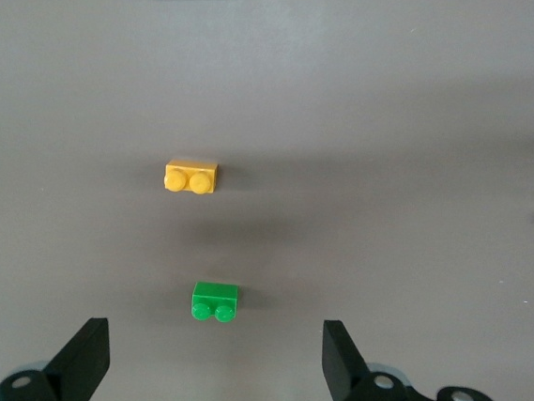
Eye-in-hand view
If the gripper needs to retreat from the yellow block located at column 184, row 175, does it go left or right from the camera's viewpoint?
(A) left
(B) right
(B)

If an object at the centre and the yellow block located at column 184, row 175 were listed from left to right, would the yellow block located at column 184, row 175 be listed after or before the centre object?
(A) after
(B) before
(B)

